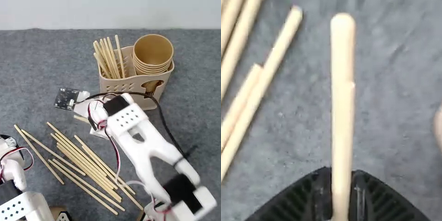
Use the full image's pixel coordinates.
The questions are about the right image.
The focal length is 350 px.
Input: What is the true 3D distance from pixel <367, 6> to pixel <282, 176>? A rough figure will do.
Output: 10 cm.
Input: What is the true 3D distance from pixel <302, 201> to pixel <414, 93>? A rough figure will do.
Output: 10 cm.
Input: What is the true 3D distance from pixel <288, 145> to pixel <324, 25>? A rough figure will do.
Output: 6 cm.
Input: Would pixel <414, 93> be farther from the viewpoint than pixel <323, 171>?
Output: Yes.
Input: I need the depth offset of pixel <367, 6> relative to pixel <302, 201>, please. A rough figure will do.
Output: 6 cm.
Input: So how far away from us is pixel <324, 25> in this picture? A rough figure will do.
Output: 17 cm.
Input: Is pixel <288, 145> less than 30 cm out from the lens?
Output: Yes.
